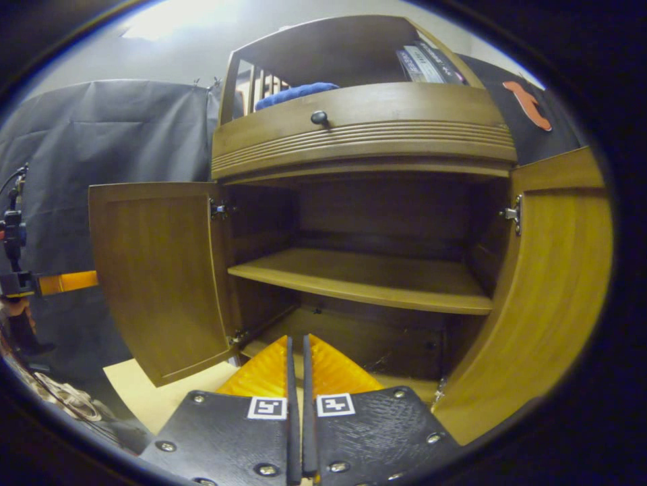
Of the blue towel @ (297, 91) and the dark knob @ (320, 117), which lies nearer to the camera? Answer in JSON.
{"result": "dark knob"}

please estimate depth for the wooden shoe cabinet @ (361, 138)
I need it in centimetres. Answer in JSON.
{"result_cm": 25.1}

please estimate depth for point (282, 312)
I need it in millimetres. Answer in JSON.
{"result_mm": 659}

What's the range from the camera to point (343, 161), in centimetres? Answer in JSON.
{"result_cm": 27.4}

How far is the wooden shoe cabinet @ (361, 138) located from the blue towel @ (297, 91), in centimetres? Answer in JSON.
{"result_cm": 18.8}

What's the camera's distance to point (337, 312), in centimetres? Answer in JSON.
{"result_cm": 70.3}

